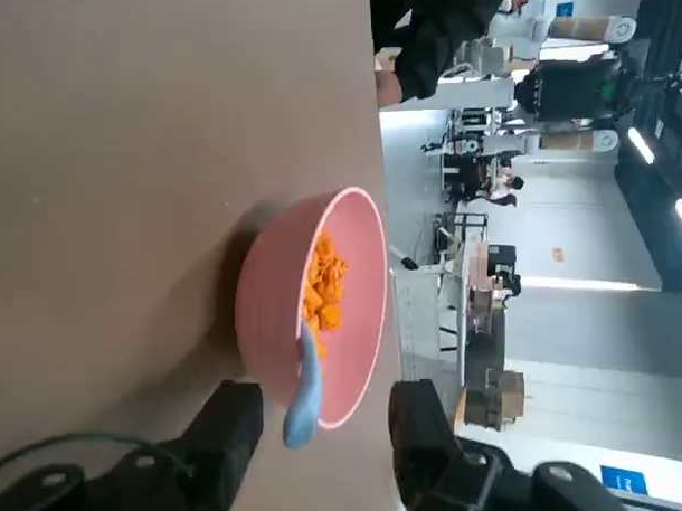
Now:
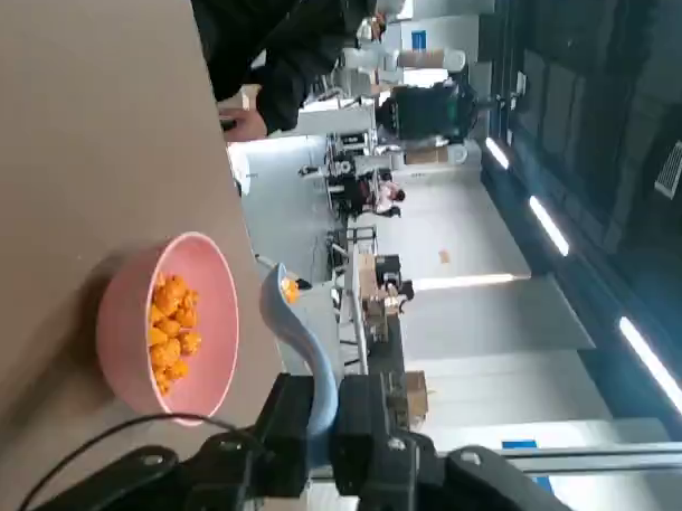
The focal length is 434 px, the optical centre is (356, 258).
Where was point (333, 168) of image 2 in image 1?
[458, 146]
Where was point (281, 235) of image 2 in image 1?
[390, 212]
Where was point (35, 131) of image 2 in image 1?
[197, 35]
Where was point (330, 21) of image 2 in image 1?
out of view
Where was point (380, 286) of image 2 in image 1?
[490, 277]
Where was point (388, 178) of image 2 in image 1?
[507, 164]
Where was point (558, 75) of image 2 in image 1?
out of view
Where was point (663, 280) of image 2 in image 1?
out of view
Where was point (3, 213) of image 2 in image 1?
[153, 131]
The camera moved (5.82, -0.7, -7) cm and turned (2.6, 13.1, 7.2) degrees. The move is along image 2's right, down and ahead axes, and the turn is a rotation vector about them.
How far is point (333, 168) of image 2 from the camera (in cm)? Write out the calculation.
Same point in image 1: (458, 146)
Lens distortion: small
Corrected for the turn = (458, 146) rotated by (-2.6, -13.1, -7.2) degrees = (344, 164)
Disparity in x = 344 - 333 = 11 px
Pixels from centre = 344 - 356 = -12 px
Depth = (focal length * move right - pixels from centre * move ahead) / disparity = (434 * 5.82 - (-12) * (-7)) / 11 = (2525.88 - 84) / 11 = 2441.88 / 11 = 222.0 cm
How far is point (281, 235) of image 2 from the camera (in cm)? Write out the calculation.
Same point in image 1: (390, 212)
Lens distortion: small
Corrected for the turn = (390, 212) rotated by (-2.6, -13.1, -7.2) degrees = (286, 234)
Disparity in x = 286 - 281 = 5 px, too small to triangulate
Depth: about 373.3 cm
